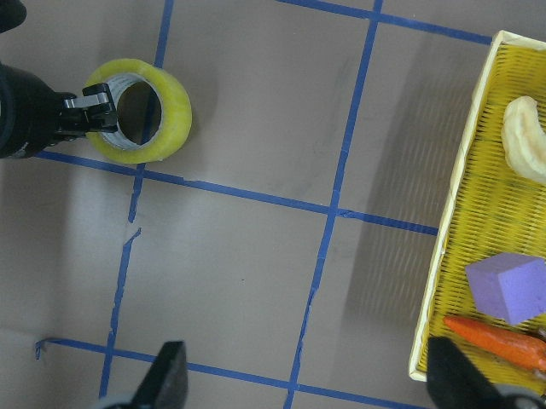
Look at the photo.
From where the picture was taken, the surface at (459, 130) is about 0.476 m away.
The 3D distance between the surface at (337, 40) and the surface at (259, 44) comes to 0.092 m.
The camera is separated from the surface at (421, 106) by 0.473 m.
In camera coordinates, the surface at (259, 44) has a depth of 0.467 m.
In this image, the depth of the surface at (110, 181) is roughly 0.488 m.
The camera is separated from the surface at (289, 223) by 0.491 m.
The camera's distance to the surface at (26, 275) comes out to 0.502 m.
